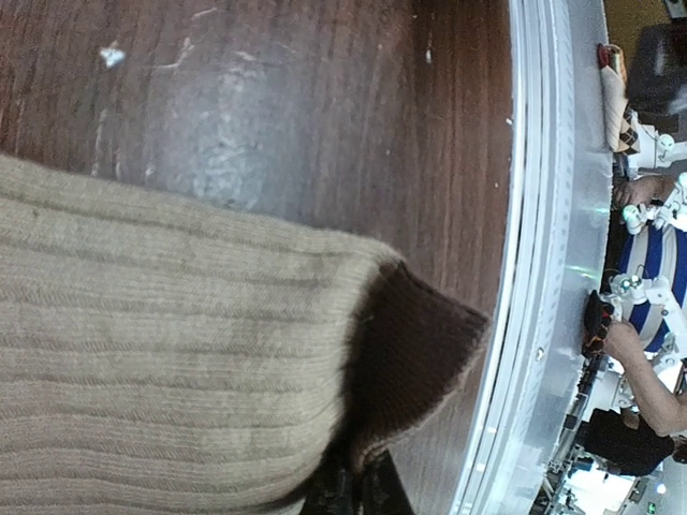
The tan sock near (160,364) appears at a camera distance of fifty-one millimetres.
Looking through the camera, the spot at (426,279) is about one hundred twelve millimetres away.
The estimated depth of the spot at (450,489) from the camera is one hundred seventy-six millimetres.
